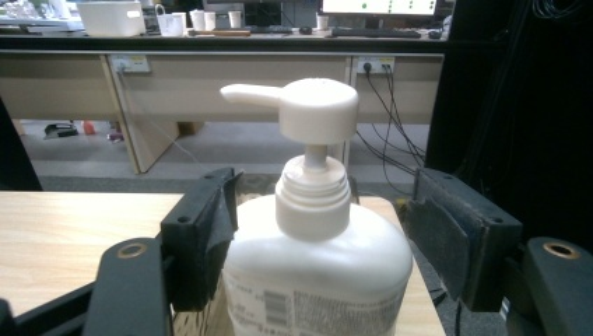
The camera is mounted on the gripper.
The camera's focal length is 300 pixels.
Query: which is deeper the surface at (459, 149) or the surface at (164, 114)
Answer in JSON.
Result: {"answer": "surface at (164, 114)"}
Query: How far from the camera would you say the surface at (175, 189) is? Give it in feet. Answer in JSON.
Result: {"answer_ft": 5.4}
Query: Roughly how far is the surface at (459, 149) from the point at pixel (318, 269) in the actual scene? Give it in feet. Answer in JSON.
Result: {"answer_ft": 4.2}
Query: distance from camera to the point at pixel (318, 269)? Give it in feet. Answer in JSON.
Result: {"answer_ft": 0.4}
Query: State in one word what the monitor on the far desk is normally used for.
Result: Displaying
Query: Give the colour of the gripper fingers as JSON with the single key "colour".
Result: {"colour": "black"}
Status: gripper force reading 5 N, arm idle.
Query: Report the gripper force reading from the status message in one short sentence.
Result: The gripper force reading is 5 N.
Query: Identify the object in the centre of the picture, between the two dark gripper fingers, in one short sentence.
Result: It is a pump dispenser bottle.
